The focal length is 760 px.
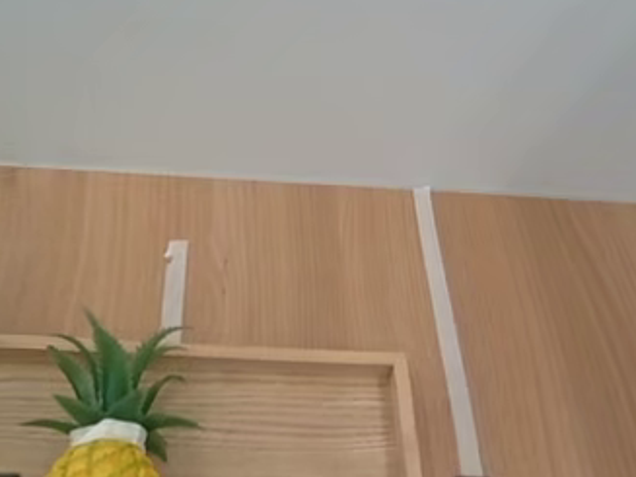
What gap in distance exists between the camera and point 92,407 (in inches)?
12.91

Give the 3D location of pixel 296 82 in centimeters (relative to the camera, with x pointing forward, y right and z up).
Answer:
(45.9, -1.3, 9.2)

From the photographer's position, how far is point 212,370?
40.0cm

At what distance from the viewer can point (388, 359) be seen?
40.3cm

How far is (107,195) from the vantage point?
1.601 ft

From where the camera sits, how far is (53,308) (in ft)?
1.401

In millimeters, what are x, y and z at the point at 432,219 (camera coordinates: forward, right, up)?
(510, 77, 12)

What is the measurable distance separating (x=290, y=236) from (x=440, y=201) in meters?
0.111

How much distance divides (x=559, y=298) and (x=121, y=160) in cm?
29.6

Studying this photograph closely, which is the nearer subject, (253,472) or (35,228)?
(253,472)

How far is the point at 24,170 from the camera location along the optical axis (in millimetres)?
494

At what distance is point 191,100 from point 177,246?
8.9 centimetres

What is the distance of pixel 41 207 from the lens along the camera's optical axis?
1.559ft

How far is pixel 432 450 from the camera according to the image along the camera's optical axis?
1.298 ft

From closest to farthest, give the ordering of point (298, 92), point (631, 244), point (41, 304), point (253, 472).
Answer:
point (253, 472)
point (41, 304)
point (298, 92)
point (631, 244)

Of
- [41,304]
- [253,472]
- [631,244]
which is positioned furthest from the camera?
[631,244]

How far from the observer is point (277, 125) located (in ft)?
1.582

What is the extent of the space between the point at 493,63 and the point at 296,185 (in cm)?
14.9

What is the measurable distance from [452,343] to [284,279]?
10.8cm

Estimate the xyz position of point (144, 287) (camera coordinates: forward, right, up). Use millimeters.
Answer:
(445, -102, -29)

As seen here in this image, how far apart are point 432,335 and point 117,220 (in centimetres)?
20.7

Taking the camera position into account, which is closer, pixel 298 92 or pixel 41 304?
pixel 41 304
